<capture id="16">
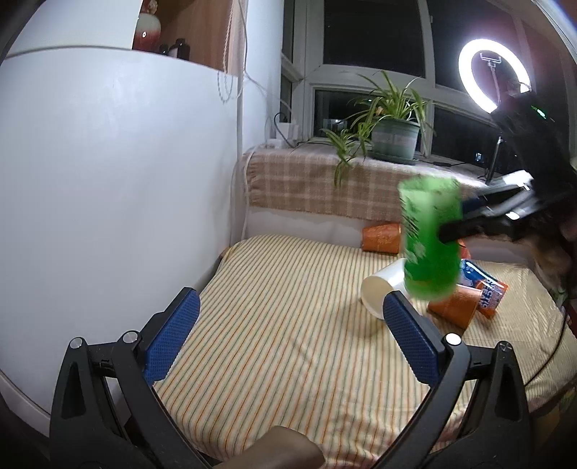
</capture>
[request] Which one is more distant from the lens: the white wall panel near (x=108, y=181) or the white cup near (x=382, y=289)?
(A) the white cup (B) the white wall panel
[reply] (A) the white cup
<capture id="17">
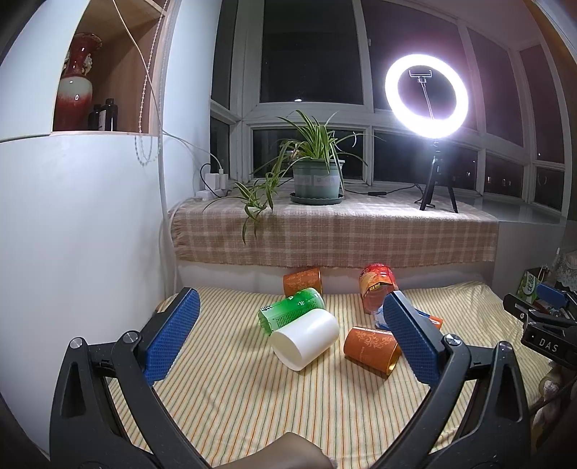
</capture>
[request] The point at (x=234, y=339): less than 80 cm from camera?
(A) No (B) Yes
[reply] (B) Yes
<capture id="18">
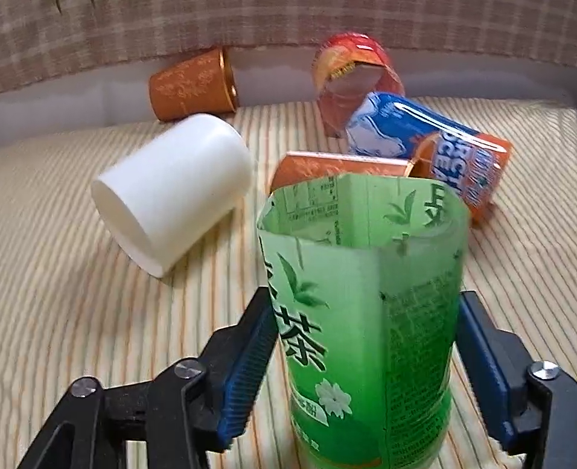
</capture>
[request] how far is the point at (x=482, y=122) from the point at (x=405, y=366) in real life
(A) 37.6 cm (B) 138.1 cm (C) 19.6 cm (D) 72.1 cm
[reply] (A) 37.6 cm
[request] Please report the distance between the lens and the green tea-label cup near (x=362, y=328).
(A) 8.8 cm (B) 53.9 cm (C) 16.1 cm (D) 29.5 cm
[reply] (A) 8.8 cm
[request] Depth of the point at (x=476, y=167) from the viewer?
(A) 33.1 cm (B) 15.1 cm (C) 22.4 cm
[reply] (C) 22.4 cm
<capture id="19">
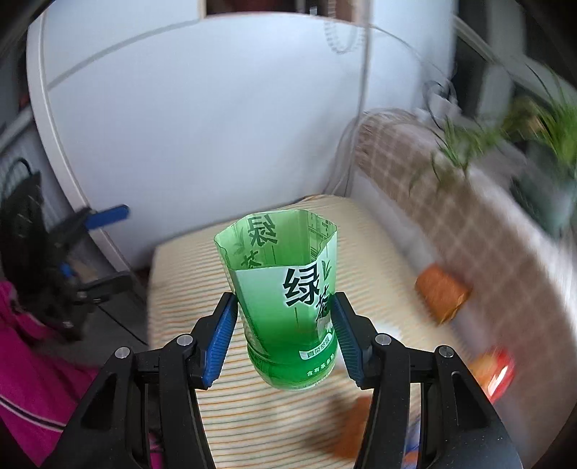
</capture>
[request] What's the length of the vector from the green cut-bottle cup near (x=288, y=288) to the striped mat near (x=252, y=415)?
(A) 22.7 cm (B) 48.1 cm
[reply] (A) 22.7 cm
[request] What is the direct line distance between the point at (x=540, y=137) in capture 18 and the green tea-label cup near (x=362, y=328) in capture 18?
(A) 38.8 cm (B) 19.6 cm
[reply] (A) 38.8 cm
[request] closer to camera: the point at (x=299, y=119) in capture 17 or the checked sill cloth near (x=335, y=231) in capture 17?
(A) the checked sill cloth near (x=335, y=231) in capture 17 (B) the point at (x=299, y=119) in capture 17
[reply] (A) the checked sill cloth near (x=335, y=231) in capture 17
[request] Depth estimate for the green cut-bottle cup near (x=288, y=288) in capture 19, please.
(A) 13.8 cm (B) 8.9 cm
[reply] (B) 8.9 cm
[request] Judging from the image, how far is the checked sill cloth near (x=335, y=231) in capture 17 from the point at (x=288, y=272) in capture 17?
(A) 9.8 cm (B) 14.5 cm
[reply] (B) 14.5 cm
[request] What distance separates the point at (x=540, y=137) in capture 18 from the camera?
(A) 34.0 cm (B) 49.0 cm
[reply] (A) 34.0 cm
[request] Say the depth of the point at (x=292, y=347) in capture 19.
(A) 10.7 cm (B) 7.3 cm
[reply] (A) 10.7 cm
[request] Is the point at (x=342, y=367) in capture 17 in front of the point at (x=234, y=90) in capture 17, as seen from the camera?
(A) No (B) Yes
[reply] (B) Yes
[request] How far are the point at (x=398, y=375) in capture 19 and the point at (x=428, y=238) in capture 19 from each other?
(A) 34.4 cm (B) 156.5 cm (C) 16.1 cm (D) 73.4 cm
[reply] (A) 34.4 cm
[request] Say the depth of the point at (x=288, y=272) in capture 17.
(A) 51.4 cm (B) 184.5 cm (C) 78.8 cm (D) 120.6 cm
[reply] (A) 51.4 cm
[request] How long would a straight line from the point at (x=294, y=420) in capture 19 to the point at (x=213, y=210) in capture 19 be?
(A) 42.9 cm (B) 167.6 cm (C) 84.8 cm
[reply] (A) 42.9 cm
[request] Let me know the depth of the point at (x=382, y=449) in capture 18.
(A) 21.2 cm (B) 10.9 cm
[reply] (B) 10.9 cm
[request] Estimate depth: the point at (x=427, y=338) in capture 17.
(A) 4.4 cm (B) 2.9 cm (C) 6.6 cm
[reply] (C) 6.6 cm
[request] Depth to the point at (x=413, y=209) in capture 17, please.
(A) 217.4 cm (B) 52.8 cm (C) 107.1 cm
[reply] (B) 52.8 cm
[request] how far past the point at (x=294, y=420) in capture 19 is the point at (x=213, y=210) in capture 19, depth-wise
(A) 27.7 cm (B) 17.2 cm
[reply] (A) 27.7 cm
